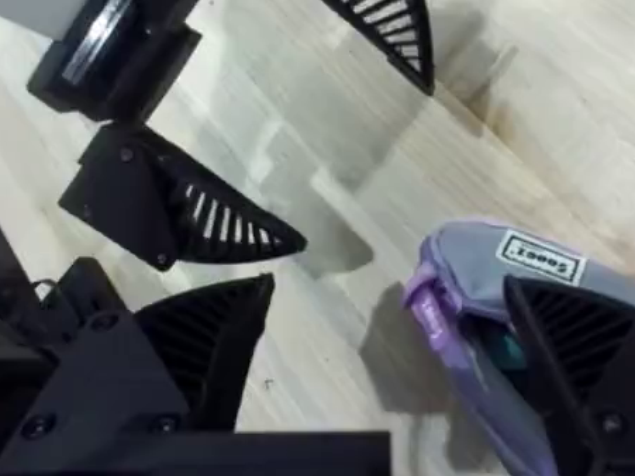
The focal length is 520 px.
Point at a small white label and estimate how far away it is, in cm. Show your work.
Pixel: (523, 252)
Endpoints: (501, 243), (582, 272)
Span in the image = sqrt((582 - 501)**2 + (272 - 243)**2) = 86 px
Actual span ~ 3.9 cm
Distance from the camera = focal length * actual span / span in the image = 520 * 3.9 / 86 = 23.6 cm
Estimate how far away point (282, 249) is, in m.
0.253
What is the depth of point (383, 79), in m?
0.340
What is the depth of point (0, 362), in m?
0.272
